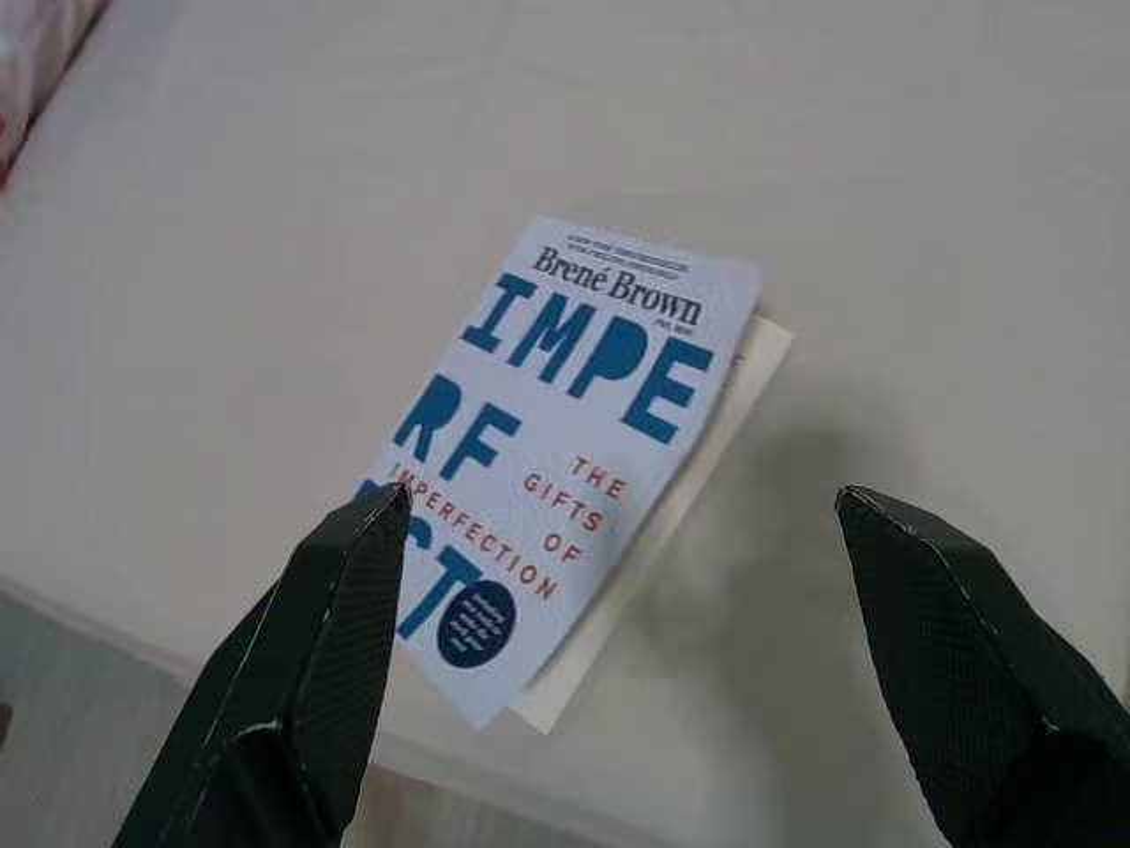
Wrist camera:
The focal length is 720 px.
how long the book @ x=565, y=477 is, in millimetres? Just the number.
199
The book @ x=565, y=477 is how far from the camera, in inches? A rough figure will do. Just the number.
11
